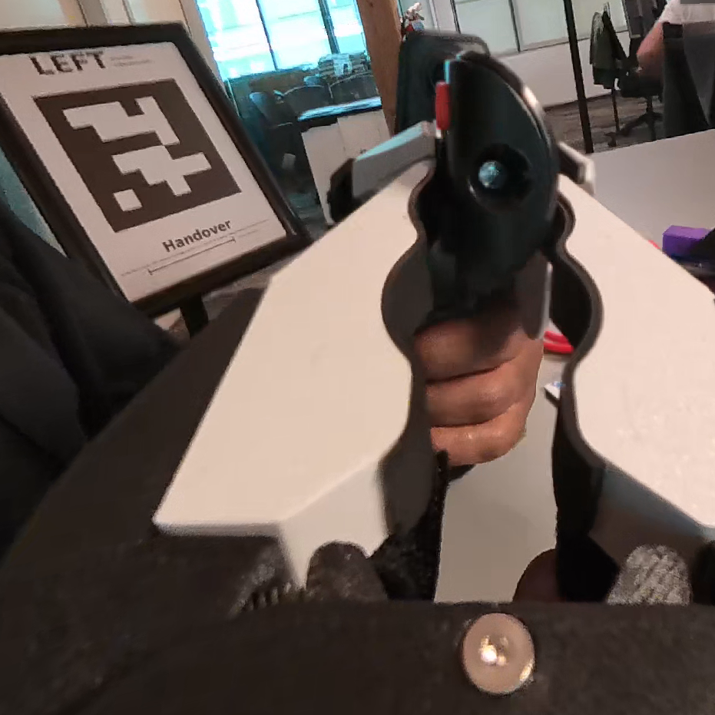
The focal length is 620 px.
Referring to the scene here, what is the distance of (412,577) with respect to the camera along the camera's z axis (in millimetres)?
249

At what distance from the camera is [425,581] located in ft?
0.835

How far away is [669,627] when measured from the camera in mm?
54

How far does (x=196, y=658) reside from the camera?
2.39 inches

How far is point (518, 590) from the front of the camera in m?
0.241

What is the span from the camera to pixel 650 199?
1.850 ft

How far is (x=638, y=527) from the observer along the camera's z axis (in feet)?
0.225

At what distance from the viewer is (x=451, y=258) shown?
0.127m

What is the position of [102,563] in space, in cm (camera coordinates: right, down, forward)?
(-2.2, 1.8, 7.3)

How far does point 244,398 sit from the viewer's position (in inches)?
3.35
